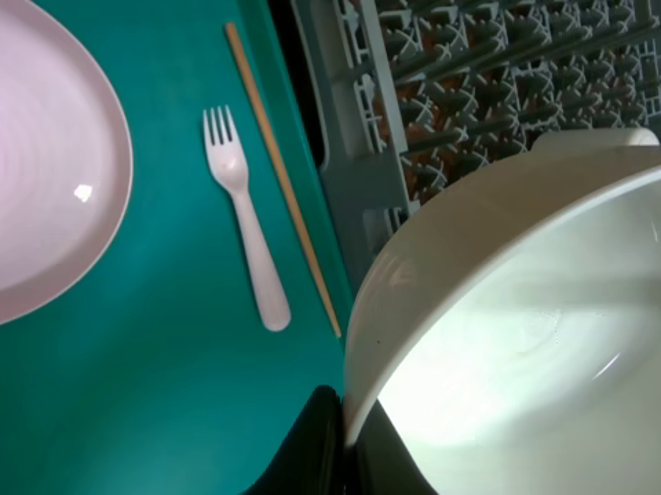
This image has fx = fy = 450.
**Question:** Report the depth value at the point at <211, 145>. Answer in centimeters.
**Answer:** 30 cm.

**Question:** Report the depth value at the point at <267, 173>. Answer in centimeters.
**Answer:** 32 cm.

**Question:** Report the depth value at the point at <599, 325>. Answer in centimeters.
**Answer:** 12 cm.

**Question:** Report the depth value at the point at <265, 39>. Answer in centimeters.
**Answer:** 31 cm.

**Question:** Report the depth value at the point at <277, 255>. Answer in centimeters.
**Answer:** 33 cm.

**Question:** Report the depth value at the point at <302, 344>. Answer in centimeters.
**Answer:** 34 cm.

